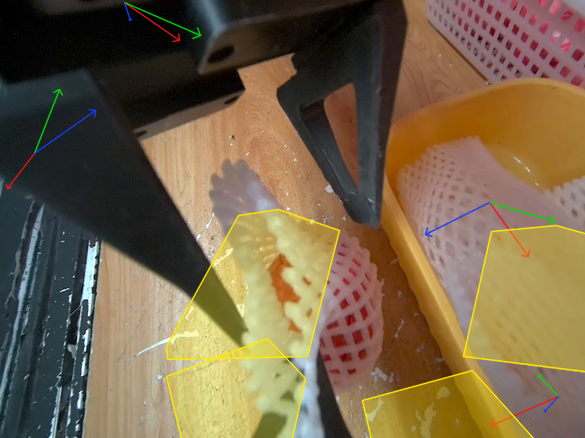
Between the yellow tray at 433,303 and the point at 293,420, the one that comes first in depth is the point at 293,420.
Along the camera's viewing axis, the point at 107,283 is 0.228m out.
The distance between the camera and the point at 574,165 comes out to 0.167m.
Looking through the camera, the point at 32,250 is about 0.252m away.
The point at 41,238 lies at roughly 0.257m from the camera.
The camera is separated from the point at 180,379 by 0.191m.
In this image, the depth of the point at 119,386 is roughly 0.195m.
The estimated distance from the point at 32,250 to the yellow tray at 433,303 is 0.353m.
